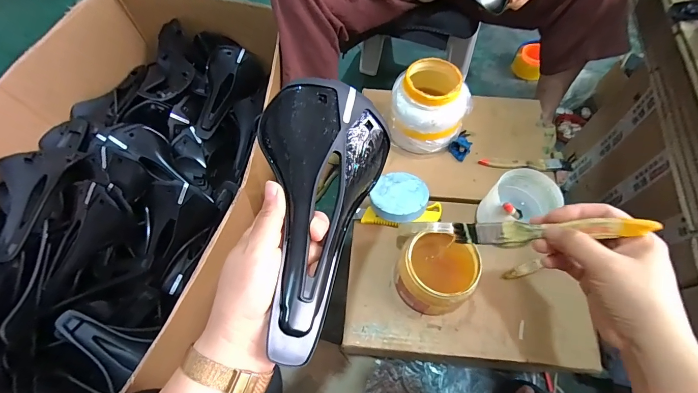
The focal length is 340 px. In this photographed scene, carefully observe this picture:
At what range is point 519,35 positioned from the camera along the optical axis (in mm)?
1121

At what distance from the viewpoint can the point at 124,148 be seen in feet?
2.195

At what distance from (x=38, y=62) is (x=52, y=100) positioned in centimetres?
7.5

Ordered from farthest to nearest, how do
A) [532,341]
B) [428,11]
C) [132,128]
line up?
[428,11] > [132,128] > [532,341]

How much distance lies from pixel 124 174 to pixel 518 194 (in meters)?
0.729

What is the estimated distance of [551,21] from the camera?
0.659 metres

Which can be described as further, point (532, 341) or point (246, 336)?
point (532, 341)

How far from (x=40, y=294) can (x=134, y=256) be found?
14.5cm

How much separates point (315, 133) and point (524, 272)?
1.353 ft

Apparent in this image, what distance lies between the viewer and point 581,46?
2.165 feet

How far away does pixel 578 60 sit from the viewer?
68.5 cm

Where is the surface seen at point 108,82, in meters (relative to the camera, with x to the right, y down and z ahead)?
(-0.558, -0.265, 0.793)

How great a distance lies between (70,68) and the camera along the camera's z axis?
27.83 inches

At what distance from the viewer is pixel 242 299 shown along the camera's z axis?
0.238 m

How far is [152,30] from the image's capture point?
81.5 centimetres

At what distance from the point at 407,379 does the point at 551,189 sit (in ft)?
1.491

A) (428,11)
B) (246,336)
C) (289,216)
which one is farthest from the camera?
(428,11)

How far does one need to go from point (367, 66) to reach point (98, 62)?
0.678m

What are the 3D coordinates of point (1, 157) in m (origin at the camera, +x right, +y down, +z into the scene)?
(-0.644, -0.073, 0.633)

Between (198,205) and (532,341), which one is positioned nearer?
(532,341)

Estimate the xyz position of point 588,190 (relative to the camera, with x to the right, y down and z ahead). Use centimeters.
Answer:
(55.9, -1.5, 79.6)

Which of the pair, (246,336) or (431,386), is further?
(431,386)

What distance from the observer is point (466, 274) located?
1.525 feet
